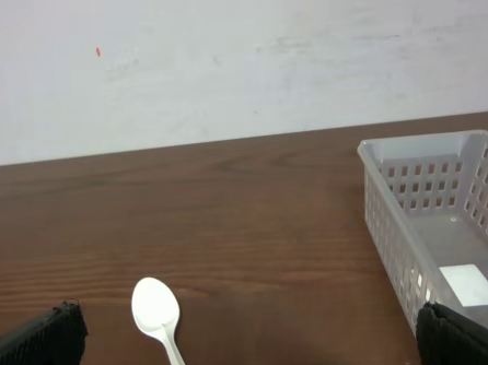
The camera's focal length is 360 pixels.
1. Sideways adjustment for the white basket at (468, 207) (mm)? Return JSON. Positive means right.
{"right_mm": 220}
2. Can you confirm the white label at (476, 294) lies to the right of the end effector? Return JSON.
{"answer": true}
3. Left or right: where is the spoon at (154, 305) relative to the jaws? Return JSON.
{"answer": "left"}
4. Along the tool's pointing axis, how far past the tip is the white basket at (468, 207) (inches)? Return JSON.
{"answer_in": 9.4}
